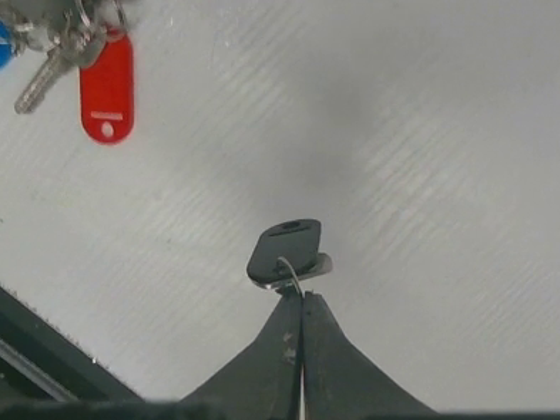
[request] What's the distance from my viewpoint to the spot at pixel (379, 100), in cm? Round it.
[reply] 23 cm
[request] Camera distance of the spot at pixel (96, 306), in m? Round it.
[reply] 0.26 m
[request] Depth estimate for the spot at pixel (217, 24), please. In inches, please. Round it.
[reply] 9 in
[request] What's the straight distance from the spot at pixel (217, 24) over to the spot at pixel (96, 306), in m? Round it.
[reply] 0.14 m
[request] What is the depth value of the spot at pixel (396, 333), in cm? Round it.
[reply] 25 cm
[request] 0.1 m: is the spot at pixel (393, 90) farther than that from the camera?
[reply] Yes
